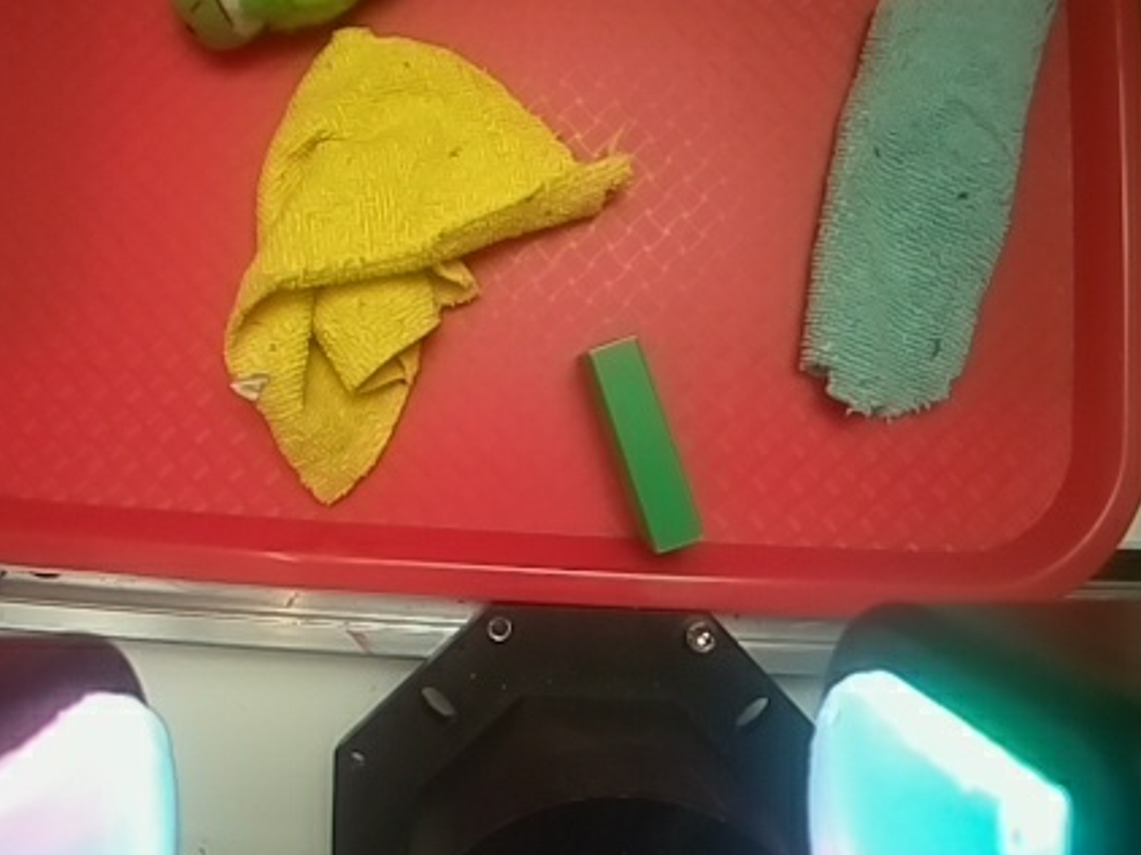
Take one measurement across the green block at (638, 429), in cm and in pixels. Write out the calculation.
Real span ≈ 6.1 cm
Edge pixels: (609, 345), (680, 550)
Apparent span = sqrt((680 - 609)^2 + (550 - 345)^2) = 217 px
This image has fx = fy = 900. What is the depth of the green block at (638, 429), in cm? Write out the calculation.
Distance = focal length * real span / apparent span = 900 * 6.1 / 217 = 25.3 cm
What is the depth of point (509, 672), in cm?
26.2
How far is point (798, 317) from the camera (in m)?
0.279
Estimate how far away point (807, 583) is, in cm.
26.2
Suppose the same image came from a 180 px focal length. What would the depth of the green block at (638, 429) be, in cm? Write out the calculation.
Distance = focal length * real span / apparent span = 180 * 6.1 / 217 = 5.1 cm
